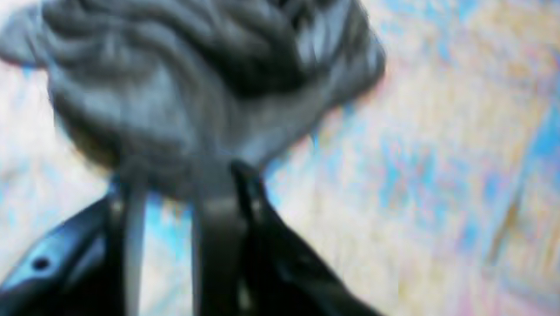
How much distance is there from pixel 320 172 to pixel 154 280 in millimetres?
123

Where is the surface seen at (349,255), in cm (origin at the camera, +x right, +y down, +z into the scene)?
(3.3, 4.9, 24.3)

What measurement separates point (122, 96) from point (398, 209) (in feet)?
0.573

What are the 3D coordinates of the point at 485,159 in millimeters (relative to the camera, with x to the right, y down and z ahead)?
(119, 3, 313)

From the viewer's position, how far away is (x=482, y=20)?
0.473 metres

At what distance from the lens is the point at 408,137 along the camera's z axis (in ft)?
1.076

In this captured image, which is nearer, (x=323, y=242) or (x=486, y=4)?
(x=323, y=242)

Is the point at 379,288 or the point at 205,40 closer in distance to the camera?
the point at 379,288

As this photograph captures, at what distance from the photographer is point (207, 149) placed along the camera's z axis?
296 mm

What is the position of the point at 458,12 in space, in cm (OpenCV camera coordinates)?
(15.5, -12.7, 48.7)

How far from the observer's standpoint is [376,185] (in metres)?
0.288

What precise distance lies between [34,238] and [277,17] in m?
0.209

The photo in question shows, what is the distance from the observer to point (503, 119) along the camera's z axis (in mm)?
349

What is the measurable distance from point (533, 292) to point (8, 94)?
0.361 meters

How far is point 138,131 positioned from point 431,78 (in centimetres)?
22.7

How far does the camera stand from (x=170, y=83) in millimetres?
301

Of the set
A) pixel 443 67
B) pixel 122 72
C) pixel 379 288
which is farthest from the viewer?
pixel 443 67

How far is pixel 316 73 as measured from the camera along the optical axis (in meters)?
0.356

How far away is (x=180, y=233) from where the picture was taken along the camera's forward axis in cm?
24.2

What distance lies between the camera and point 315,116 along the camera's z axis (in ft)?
1.105

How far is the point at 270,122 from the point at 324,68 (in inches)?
2.65

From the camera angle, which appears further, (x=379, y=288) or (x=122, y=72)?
(x=122, y=72)

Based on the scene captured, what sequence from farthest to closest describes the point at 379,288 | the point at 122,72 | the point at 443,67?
the point at 443,67, the point at 122,72, the point at 379,288
